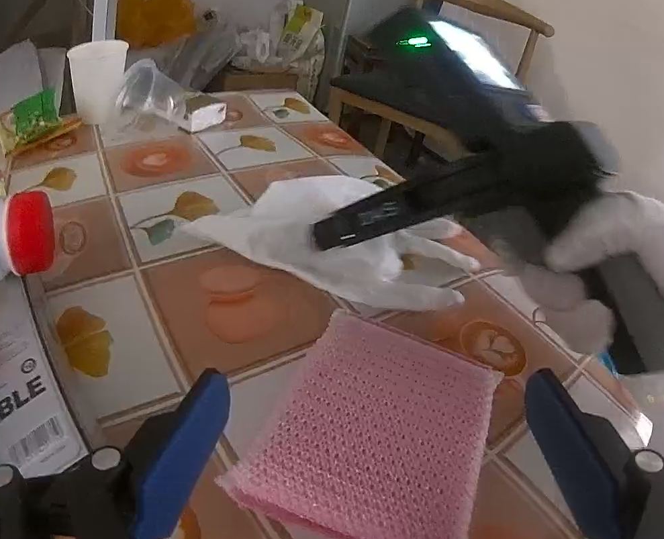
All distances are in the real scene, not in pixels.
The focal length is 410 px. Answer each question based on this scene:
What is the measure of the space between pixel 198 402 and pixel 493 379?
0.531ft

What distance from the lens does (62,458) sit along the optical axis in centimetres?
10.2

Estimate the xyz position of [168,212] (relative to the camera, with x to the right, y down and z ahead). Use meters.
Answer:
(-0.119, -0.041, 0.282)

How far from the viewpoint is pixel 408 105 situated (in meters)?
0.873

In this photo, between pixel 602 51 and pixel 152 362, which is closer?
pixel 152 362

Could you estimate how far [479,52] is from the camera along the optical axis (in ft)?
0.559

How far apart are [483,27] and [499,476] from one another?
1.671 metres

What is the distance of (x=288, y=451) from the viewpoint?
159 mm

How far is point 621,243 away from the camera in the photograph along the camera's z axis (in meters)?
0.131

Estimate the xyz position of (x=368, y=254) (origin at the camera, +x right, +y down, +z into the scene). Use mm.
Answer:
(23, -10, 255)

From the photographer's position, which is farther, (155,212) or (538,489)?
(155,212)

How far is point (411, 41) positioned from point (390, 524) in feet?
0.644

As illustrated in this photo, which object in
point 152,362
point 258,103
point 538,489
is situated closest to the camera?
point 538,489

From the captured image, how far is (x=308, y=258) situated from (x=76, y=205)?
19.0 cm

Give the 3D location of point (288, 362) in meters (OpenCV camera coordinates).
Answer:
(-0.022, 0.045, 0.198)

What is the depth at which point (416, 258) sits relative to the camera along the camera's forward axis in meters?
0.282

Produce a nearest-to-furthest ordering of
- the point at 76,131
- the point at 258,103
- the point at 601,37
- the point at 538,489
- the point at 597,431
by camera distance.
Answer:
1. the point at 597,431
2. the point at 538,489
3. the point at 76,131
4. the point at 258,103
5. the point at 601,37

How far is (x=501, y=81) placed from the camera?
15.9 centimetres

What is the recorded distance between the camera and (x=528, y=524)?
0.458 feet

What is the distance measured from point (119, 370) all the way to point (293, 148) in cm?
28.8

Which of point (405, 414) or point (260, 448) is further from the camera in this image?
point (405, 414)

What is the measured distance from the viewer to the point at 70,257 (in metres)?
0.228

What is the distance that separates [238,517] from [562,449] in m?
0.118
